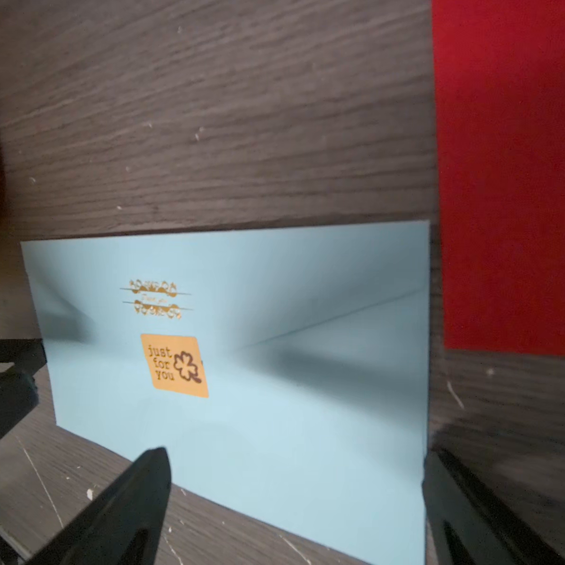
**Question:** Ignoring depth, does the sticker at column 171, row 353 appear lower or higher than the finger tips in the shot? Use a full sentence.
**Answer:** In the shot, the sticker at column 171, row 353 appears higher than the finger tips.

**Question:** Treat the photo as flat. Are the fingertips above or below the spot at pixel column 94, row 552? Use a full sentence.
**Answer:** In the photo, the fingertips are above the spot at pixel column 94, row 552.

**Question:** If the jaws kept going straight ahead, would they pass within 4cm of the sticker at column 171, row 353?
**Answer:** No

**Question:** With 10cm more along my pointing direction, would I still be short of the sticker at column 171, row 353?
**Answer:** No

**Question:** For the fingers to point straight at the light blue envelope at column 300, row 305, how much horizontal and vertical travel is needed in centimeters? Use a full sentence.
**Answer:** You point straight at the light blue envelope at column 300, row 305 after moving 0.2cm left and 3.5cm up.

